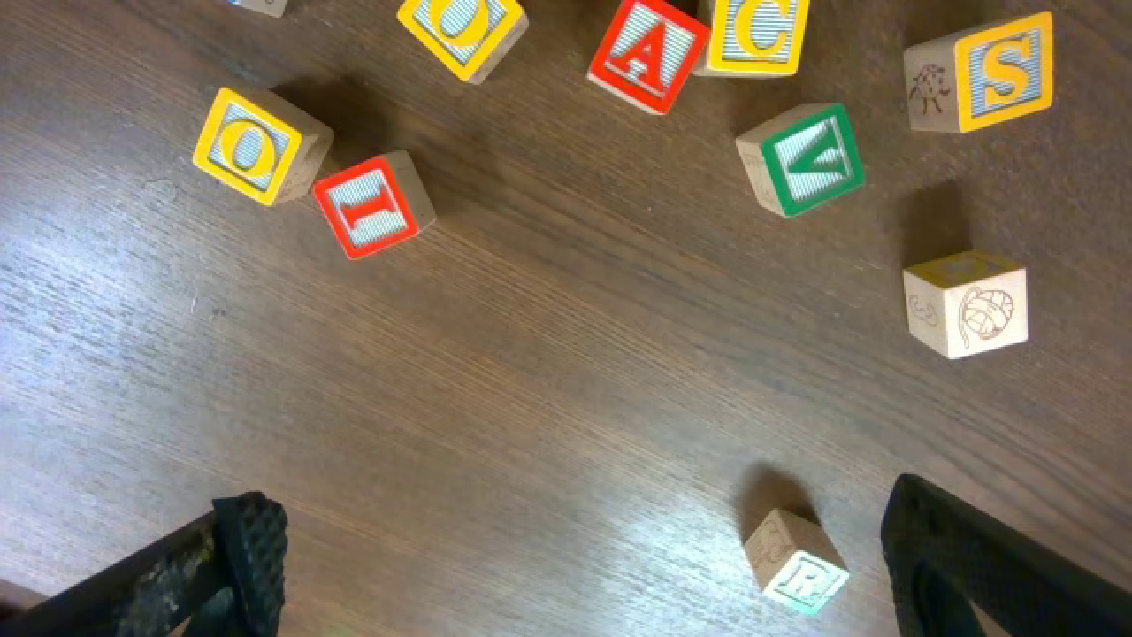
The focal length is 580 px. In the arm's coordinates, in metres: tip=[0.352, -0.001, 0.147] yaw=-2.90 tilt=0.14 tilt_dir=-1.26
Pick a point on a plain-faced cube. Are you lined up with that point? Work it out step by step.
Plain-faced cube: pixel (791, 554)
Where the gripper would land: (568, 281)
Gap right in the image ~ 0.102 m
Gap up in the image ~ -0.117 m
Image right, in the arm's axes = (cos(yaw), sin(yaw)) = (cos(-2.90), sin(-2.90)) = (-0.971, -0.239)
Image up, in the arm's axes = (-sin(yaw), cos(yaw)) = (0.239, -0.971)
Move = gap right * image right + gap up * image up = 0.102 * (-0.971, -0.239) + (-0.117) * (0.239, -0.971) = (-0.127, 0.089) m
New position = tip + move = (0.352, -0.001) + (-0.127, 0.089) = (0.225, 0.088) m
Length of the move = sqrt((-0.127)**2 + 0.089**2) = 0.155 m
Lined up (within 0.02 m)? 0.155 >= 0.02, so no
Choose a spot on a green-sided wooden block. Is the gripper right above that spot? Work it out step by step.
Green-sided wooden block: pixel (800, 153)
Where the gripper would land: (568, 281)
Gap right in the image ~ 0.080 m
Gap up in the image ~ 0.056 m
Image right, in the arm's axes = (cos(yaw), sin(yaw)) = (cos(-2.90), sin(-2.90)) = (-0.971, -0.239)
Image up, in the arm's axes = (-sin(yaw), cos(yaw)) = (0.239, -0.971)
Move = gap right * image right + gap up * image up = 0.080 * (-0.971, -0.239) + 0.056 * (0.239, -0.971) = (-0.064, -0.073) m
New position = tip + move = (0.352, -0.001) + (-0.064, -0.073) = (0.288, -0.074) m
Length of the move = sqrt((-0.064)**2 + (-0.073)**2) = 0.097 m
Lined up (within 0.02 m)? 0.097 >= 0.02, so no
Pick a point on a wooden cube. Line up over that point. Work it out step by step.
Wooden cube: pixel (977, 71)
Where the gripper would land: (568, 281)
Gap right in the image ~ 0.134 m
Gap up in the image ~ 0.082 m
Image right, in the arm's axes = (cos(yaw), sin(yaw)) = (cos(-2.90), sin(-2.90)) = (-0.971, -0.239)
Image up, in the arm's axes = (-sin(yaw), cos(yaw)) = (0.239, -0.971)
Move = gap right * image right + gap up * image up = 0.134 * (-0.971, -0.239) + 0.082 * (0.239, -0.971) = (-0.111, -0.112) m
New position = tip + move = (0.352, -0.001) + (-0.111, -0.112) = (0.241, -0.113) m
Length of the move = sqrt((-0.111)**2 + (-0.112)**2) = 0.158 m
Lined up before moving (within 0.02 m)? 0.158 >= 0.02, so no
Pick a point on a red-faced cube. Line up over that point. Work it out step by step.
Red-faced cube: pixel (655, 41)
Where the gripper would land: (568, 281)
Gap right in the image ~ 0.027 m
Gap up in the image ~ 0.090 m
Image right, in the arm's axes = (cos(yaw), sin(yaw)) = (cos(-2.90), sin(-2.90)) = (-0.971, -0.239)
Image up, in the arm's axes = (-sin(yaw), cos(yaw)) = (0.239, -0.971)
Move = gap right * image right + gap up * image up = 0.027 * (-0.971, -0.239) + 0.090 * (0.239, -0.971) = (-0.005, -0.094) m
New position = tip + move = (0.352, -0.001) + (-0.005, -0.094) = (0.347, -0.095) m
Length of the move = sqrt((-0.005)**2 + (-0.094)**2) = 0.094 m
Lined up before moving (within 0.02 m)? 0.094 >= 0.02, so no
